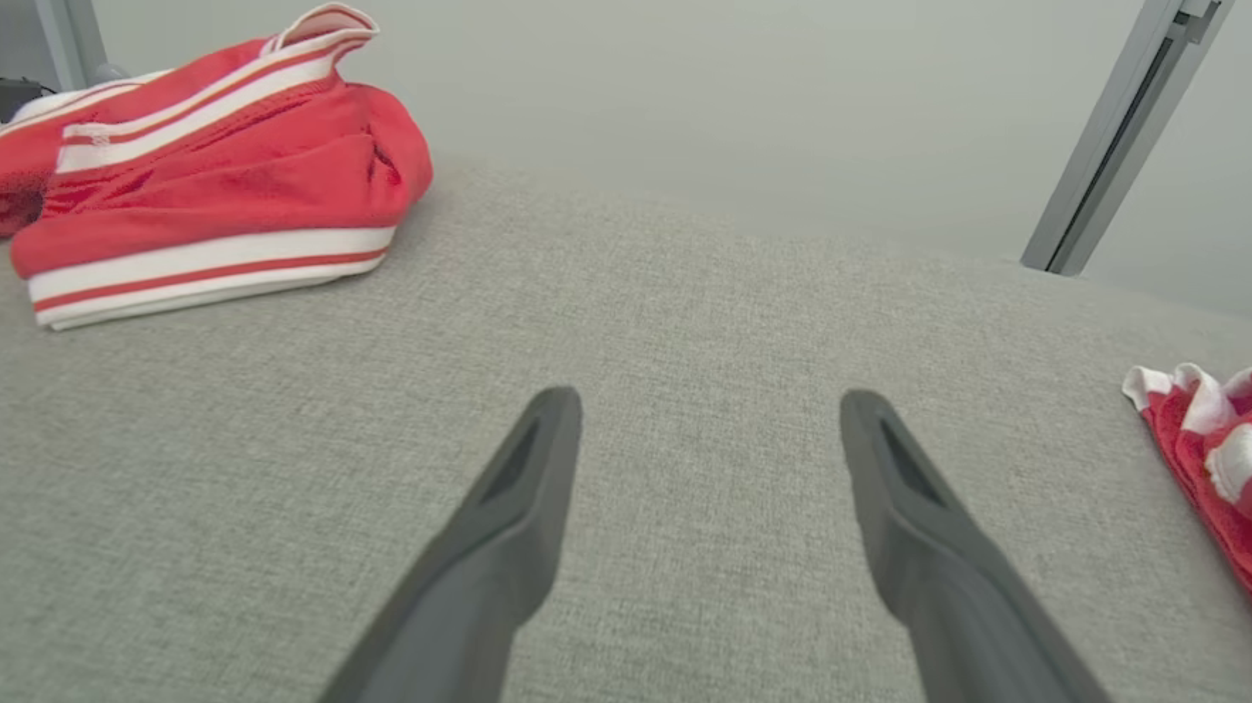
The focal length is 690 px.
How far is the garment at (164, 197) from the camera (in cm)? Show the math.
Real size ~ 15.2 cm
Endpoints: (12, 248), (408, 117)
Size in the image = sqrt((408 - 12)**2 + (248 - 117)**2) = 417 px
Depth = focal length * real size / size in the image = 690 * 15.2 / 417 = 25.2 cm
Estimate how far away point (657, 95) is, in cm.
65.4
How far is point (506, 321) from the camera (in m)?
0.257
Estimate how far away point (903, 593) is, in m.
0.080
